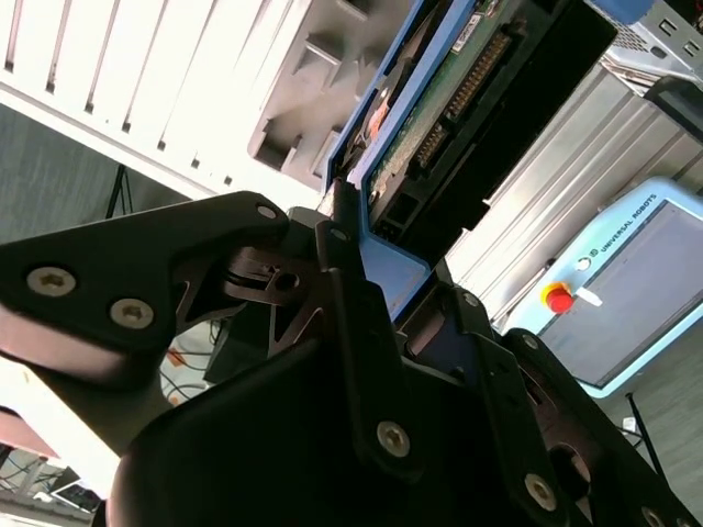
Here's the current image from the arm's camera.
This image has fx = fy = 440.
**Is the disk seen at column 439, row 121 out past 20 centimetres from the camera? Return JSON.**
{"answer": false}

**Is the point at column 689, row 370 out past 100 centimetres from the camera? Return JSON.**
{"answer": true}

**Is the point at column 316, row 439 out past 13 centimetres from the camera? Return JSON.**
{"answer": false}

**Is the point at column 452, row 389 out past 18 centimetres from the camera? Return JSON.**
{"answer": false}

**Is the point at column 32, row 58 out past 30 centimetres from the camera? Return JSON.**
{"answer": true}

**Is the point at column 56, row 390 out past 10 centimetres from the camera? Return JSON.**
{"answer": false}

